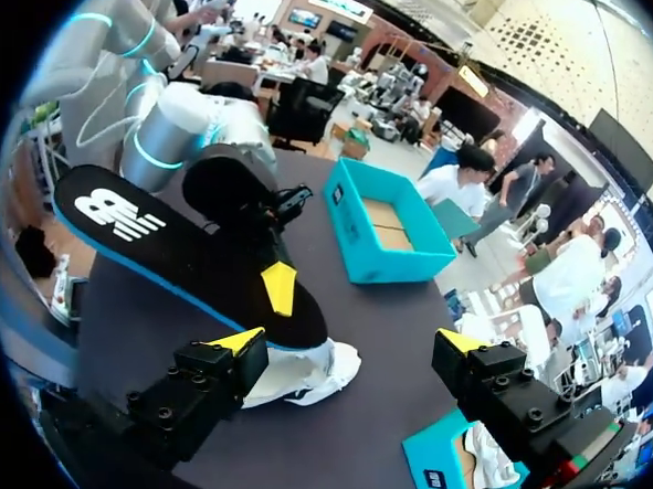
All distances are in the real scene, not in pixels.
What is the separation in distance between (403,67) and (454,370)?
215.03 inches

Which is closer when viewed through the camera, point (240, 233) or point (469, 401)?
point (469, 401)

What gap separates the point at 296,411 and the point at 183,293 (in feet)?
1.190

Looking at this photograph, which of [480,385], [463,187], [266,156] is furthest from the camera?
[463,187]

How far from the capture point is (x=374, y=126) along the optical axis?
12.978 feet

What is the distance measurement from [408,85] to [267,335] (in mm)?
4640

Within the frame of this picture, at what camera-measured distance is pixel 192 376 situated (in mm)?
57

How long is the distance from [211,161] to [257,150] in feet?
0.337

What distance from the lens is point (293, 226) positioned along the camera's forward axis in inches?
24.56

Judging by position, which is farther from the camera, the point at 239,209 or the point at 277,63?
the point at 277,63

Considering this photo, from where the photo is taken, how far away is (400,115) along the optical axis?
385.2 centimetres

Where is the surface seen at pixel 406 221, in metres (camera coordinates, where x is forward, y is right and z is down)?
(0.808, 0.287, -0.085)

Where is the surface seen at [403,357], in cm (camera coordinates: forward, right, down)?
(48.9, 18.0, 27.2)

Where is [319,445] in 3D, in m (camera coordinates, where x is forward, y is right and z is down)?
(0.304, -0.024, 0.361)

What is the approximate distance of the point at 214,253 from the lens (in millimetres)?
144

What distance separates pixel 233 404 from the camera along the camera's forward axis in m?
0.067

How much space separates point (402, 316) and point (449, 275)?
1.903 meters

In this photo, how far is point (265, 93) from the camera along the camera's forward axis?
8.375 ft

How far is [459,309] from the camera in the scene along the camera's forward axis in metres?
1.497

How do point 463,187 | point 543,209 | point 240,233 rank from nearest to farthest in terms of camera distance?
point 240,233 < point 463,187 < point 543,209

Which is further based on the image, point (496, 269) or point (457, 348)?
point (496, 269)

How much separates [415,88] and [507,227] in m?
3.834

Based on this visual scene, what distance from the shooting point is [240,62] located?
5.925ft
